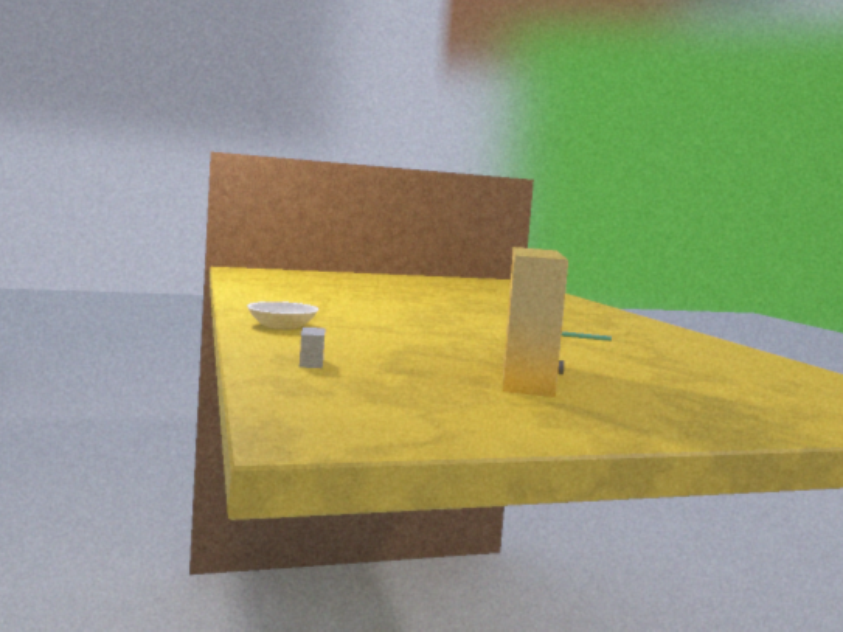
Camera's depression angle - 9°
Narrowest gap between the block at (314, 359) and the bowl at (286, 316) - 4.4 inches
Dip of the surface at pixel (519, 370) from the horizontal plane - 90°
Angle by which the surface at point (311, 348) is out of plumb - 0°
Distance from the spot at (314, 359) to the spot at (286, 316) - 5.8 inches
